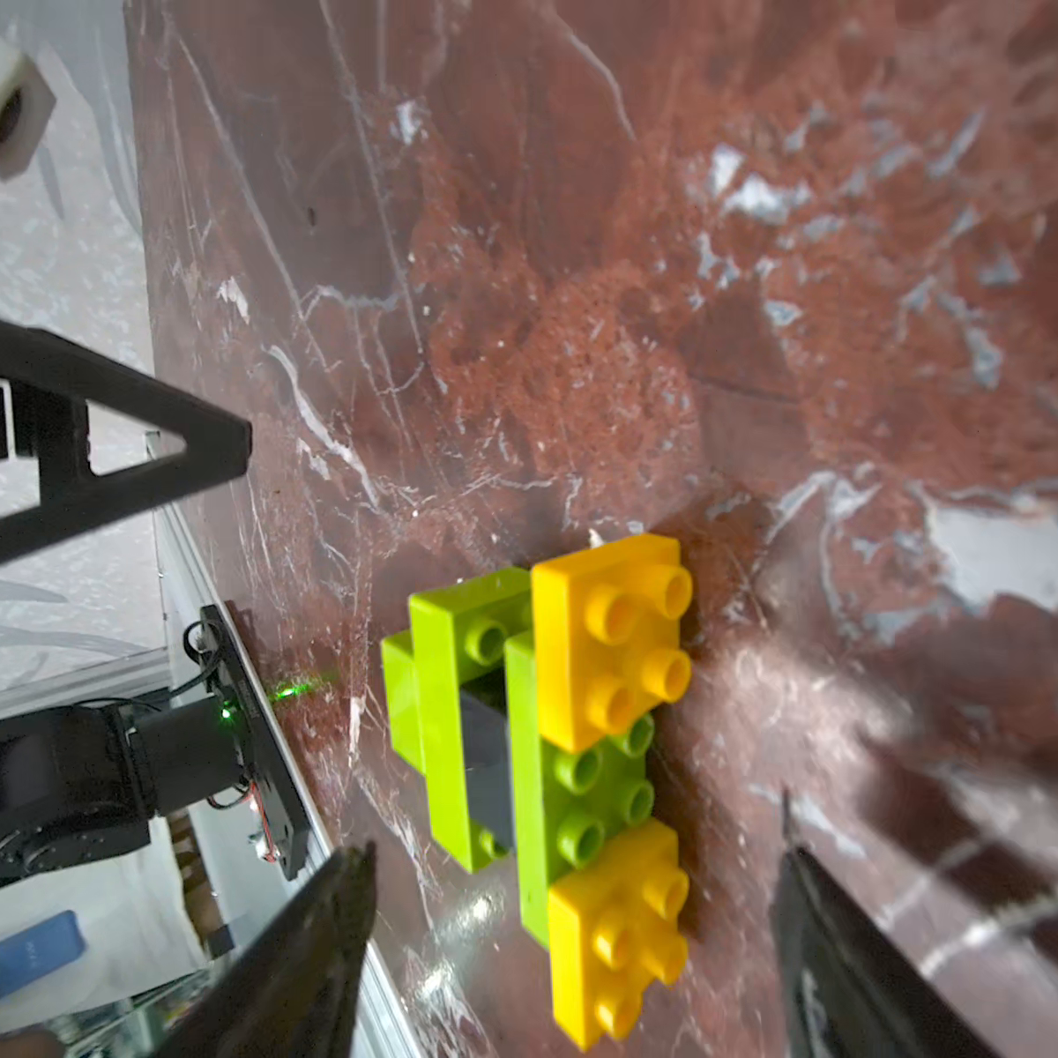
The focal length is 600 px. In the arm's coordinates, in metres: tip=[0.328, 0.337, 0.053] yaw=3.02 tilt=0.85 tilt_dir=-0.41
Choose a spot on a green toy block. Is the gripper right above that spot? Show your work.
Green toy block: pixel (581, 795)
Going straight down, the gripper lands at: (721, 758)
Gap right in the picture ≈ -0.018 m
Gap up in the picture ≈ -0.007 m
Picture right, in the arm's axes = (cos(yaw), sin(yaw)) = (cos(3.02), sin(3.02)) = (-0.993, 0.121)
Picture up, in the arm's axes = (-sin(yaw), cos(yaw)) = (-0.121, -0.993)
Move = gap right × picture right + gap up × picture up = -0.018 × (-0.993, 0.121) + (-0.007) × (-0.121, -0.993) = (0.019, 0.005) m
Target = tip + move = (0.328, 0.337) + (0.019, 0.005) = (0.347, 0.342) m
Length of the move = √(0.019² + 0.005²) = 0.01965 m
Lined up (within 0.02 m)? 0.01965 < 0.02, so yes
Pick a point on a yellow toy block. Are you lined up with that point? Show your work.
Yellow toy block: pixel (616, 945)
Going straight down, the gripper lands at: (721, 758)
Gap right in the picture ≈ -0.004 m
Gap up in the picture ≈ -0.030 m
Picture right, in the arm's axes = (cos(yaw), sin(yaw)) = (cos(3.02), sin(3.02)) = (-0.993, 0.121)
Picture up, in the arm's axes = (-sin(yaw), cos(yaw)) = (-0.121, -0.993)
Move = gap right × picture right + gap up × picture up = -0.004 × (-0.993, 0.121) + (-0.030) × (-0.121, -0.993) = (0.008, 0.029) m
Target = tip + move = (0.328, 0.337) + (0.008, 0.029) = (0.336, 0.366) m
Length of the move = √(0.008² + 0.029²) = 0.030 m
Lined up (within 0.02 m)? 0.030 ≥ 0.02, so no
